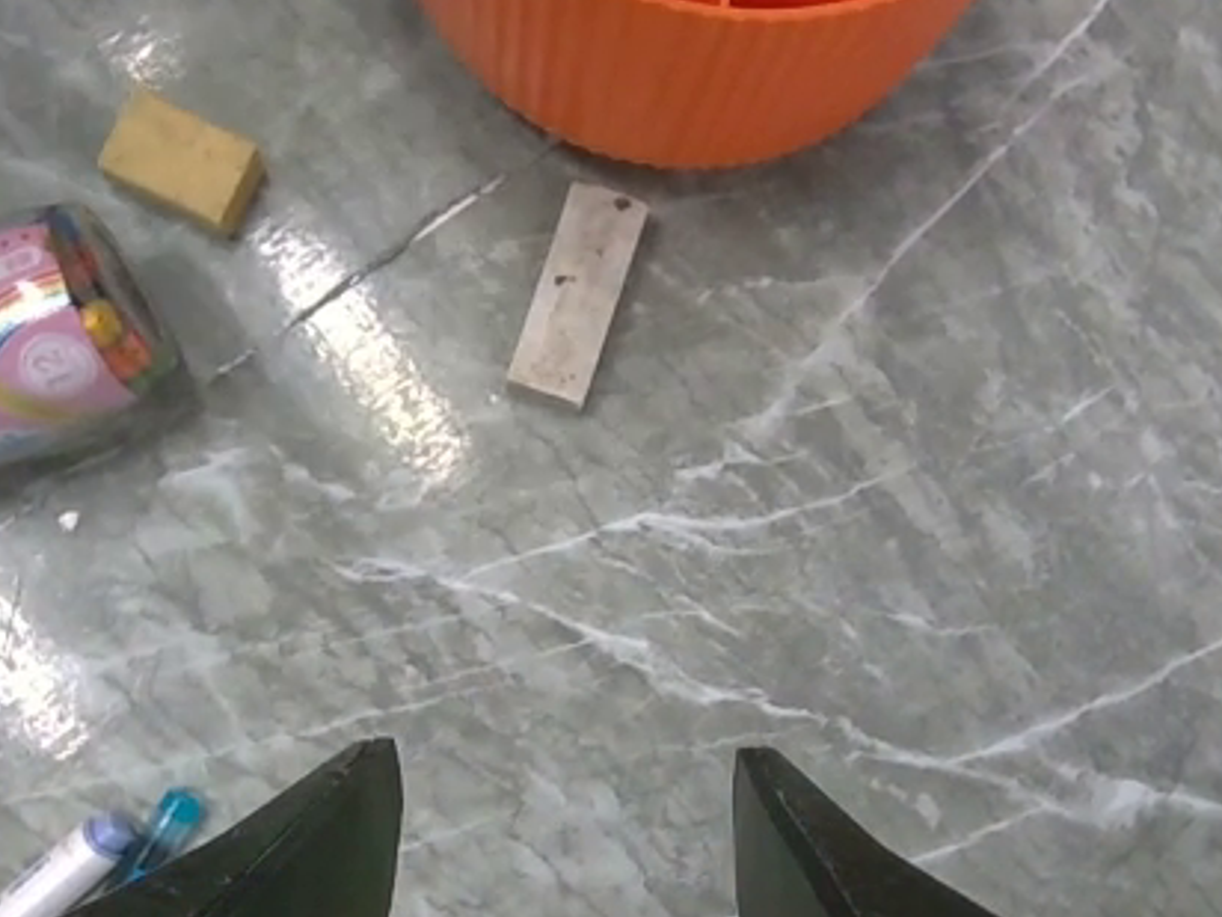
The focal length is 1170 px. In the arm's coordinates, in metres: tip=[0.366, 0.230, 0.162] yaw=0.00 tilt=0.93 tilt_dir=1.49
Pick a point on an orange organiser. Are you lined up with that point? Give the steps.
Orange organiser: pixel (654, 40)
Going straight down, the gripper lands at: (524, 728)
Offset right in the picture ≈ 0.022 m
Offset up in the picture ≈ 0.133 m
Picture right, in the arm's axes = (cos(yaw), sin(yaw)) = (cos(0.00), sin(0.00)) = (1.000, 0.000)
Picture up, in the arm's axes = (-sin(yaw), cos(yaw)) = (0.000, 1.000)
Move = offset right · picture right + offset up · picture up = 0.022 · (1.000, 0.000) + 0.133 · (0.000, 1.000) = (0.022, 0.133) m
New position = tip + move = (0.366, 0.230) + (0.022, 0.133) = (0.388, 0.363) m
Distance to move = √(0.022² + 0.133²) = 0.135 m
Lined up (within 0.02 m)? 0.135 ≥ 0.02, so no
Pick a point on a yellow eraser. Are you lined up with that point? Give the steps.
Yellow eraser: pixel (200, 170)
Going straight down, the gripper lands at: (524, 728)
Offset right in the picture ≈ -0.078 m
Offset up in the picture ≈ 0.135 m
Picture right, in the arm's axes = (cos(yaw), sin(yaw)) = (cos(0.00), sin(0.00)) = (1.000, 0.000)
Picture up, in the arm's axes = (-sin(yaw), cos(yaw)) = (0.000, 1.000)
Move = offset right · picture right + offset up · picture up = -0.078 · (1.000, 0.000) + 0.135 · (0.000, 1.000) = (-0.078, 0.135) m
New position = tip + move = (0.366, 0.230) + (-0.078, 0.135) = (0.288, 0.365) m
Distance to move = √((-0.078)² + 0.135²) = 0.156 m
Lined up (within 0.02 m)? 0.156 ≥ 0.02, so no
